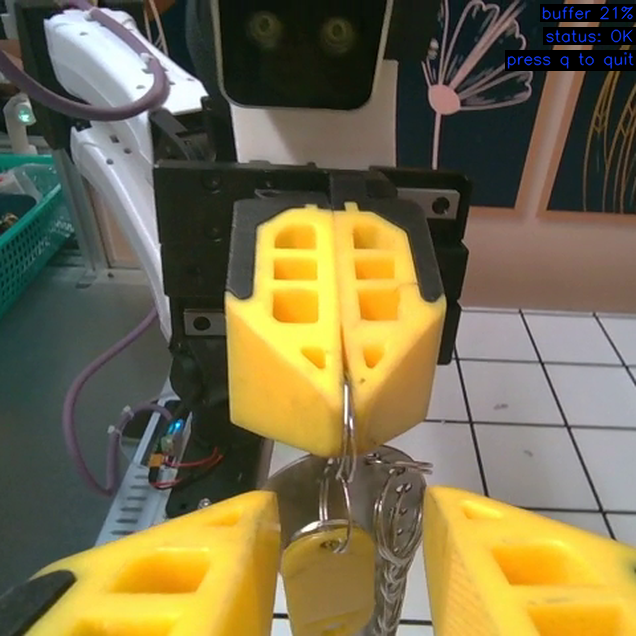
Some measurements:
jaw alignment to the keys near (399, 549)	13 mm right, then 36 mm down
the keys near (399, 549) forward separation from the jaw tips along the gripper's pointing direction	23 mm
